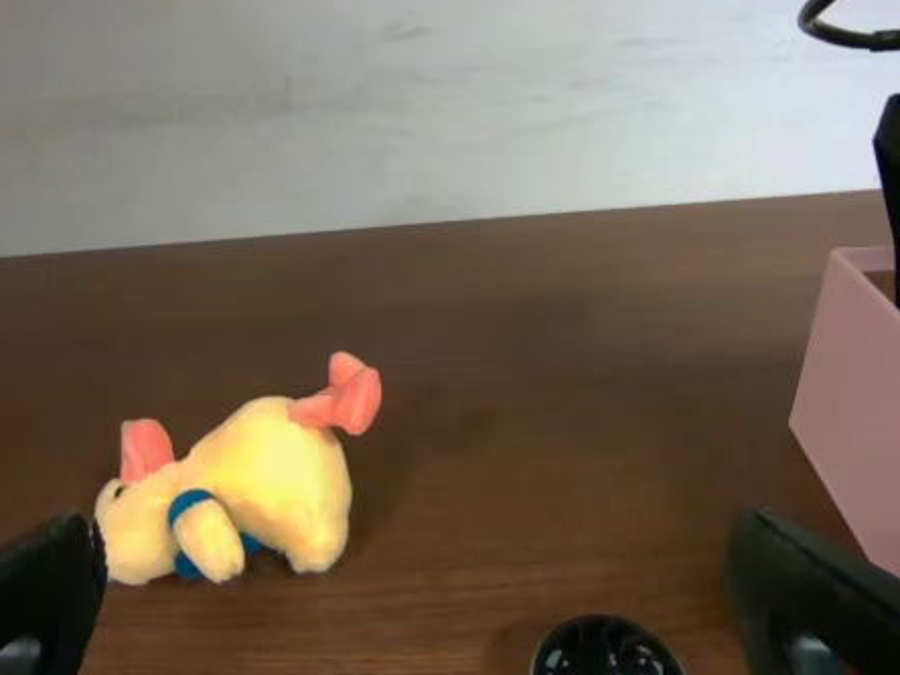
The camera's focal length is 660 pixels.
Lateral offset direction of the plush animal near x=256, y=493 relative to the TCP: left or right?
Left.
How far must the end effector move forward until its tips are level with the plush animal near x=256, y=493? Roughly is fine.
6 inches.
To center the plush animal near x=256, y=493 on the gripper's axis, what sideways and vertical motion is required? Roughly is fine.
3 inches to the left; 5 inches down.
